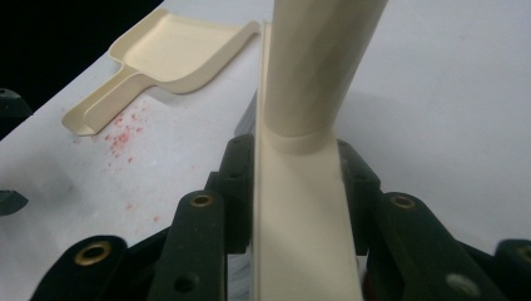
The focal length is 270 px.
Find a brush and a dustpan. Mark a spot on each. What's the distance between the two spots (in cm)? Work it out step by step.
Brush: at (301, 182), depth ≈ 8.5 cm
Dustpan: at (169, 57), depth ≈ 29.8 cm
Difference in the image plane ≈ 16.2 cm
Depth difference = 29.8 − 8.5 = 21.3 cm
Straight-line distance = √(difference in the image plane² + depth difference²) = √(16.2² + 21.3²) = 26.8 cm
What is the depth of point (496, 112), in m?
0.143
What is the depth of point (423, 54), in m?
0.182
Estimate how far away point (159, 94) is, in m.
0.262
